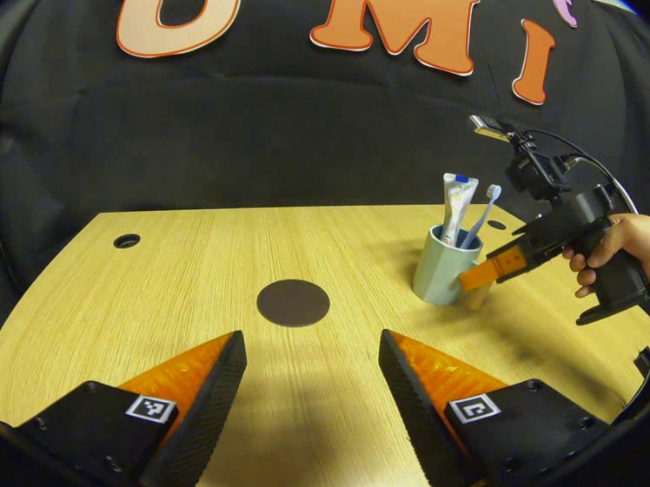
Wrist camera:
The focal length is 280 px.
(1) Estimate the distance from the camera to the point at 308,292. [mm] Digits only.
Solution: 388
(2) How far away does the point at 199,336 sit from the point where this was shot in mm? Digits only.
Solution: 293
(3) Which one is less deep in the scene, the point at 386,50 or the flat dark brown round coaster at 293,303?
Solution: flat dark brown round coaster at 293,303
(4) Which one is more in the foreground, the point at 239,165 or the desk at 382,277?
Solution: desk at 382,277
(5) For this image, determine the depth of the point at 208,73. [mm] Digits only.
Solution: 399
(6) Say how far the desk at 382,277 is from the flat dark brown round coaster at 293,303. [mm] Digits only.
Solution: 157
